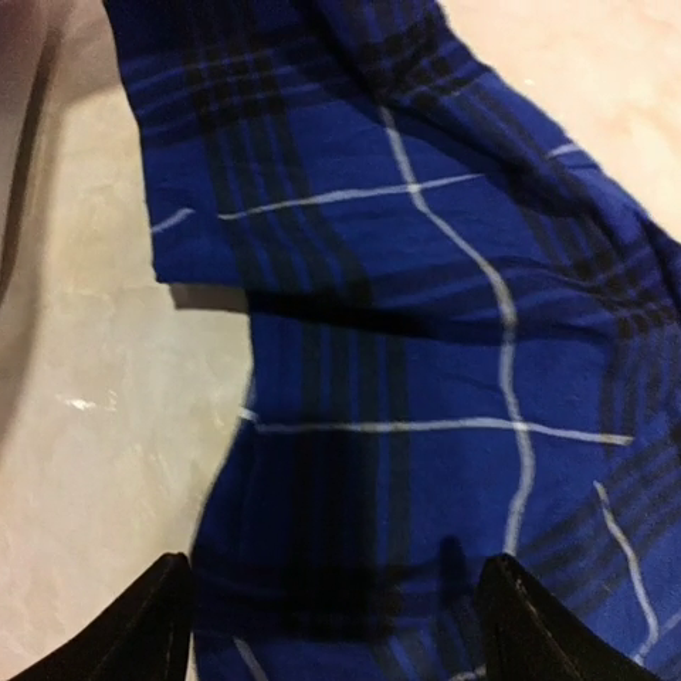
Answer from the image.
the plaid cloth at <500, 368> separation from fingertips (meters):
0.093
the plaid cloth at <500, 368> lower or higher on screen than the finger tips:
higher
